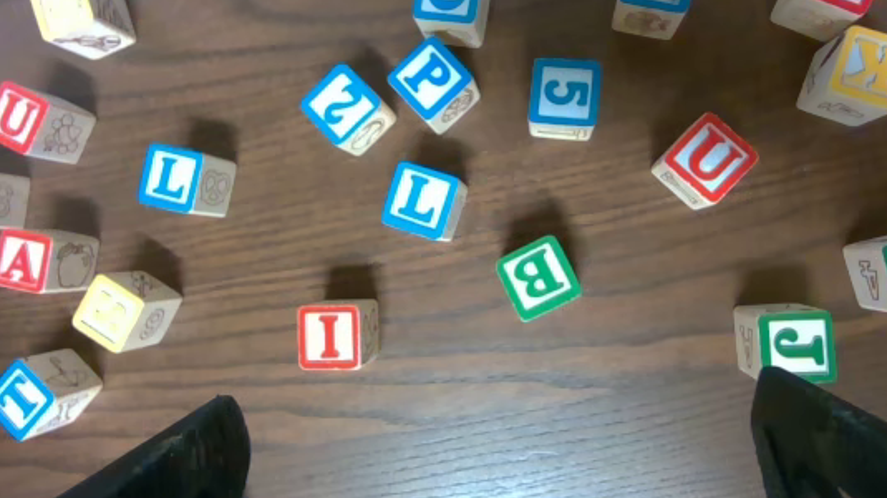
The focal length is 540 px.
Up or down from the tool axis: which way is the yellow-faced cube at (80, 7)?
Move the gripper up.

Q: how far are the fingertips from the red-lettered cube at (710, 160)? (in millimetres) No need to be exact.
Something like 183 mm.

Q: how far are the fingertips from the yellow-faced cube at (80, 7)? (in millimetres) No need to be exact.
Something like 310 mm.

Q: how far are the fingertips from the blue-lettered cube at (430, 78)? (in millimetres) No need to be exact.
Something like 189 mm.

